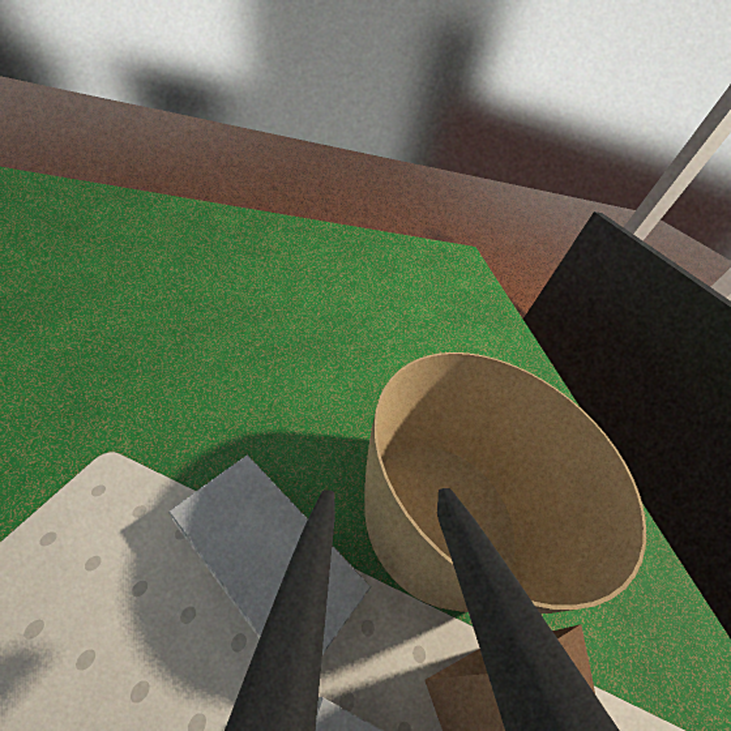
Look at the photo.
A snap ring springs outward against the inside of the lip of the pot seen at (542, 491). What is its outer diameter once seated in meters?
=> 0.152
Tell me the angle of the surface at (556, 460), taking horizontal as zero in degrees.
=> 82
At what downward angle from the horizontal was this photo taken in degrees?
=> 44
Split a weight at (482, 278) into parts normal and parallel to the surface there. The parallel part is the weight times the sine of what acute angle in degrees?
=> 0
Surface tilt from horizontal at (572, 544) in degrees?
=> 82
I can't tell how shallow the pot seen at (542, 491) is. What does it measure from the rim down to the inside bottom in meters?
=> 0.106
